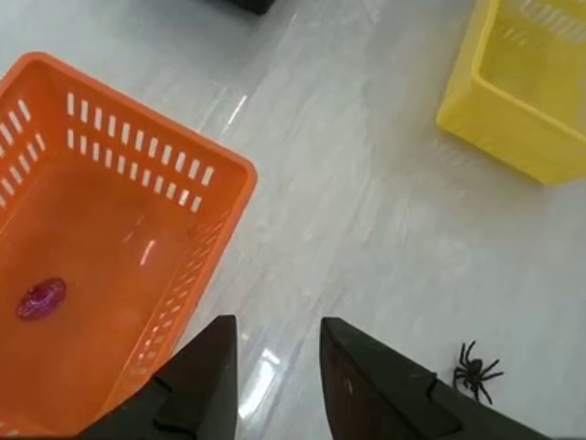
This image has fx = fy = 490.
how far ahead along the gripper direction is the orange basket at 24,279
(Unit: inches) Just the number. 4.5
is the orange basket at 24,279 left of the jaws Yes.
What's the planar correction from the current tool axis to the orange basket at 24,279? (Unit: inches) left by 4.4, down by 1.3
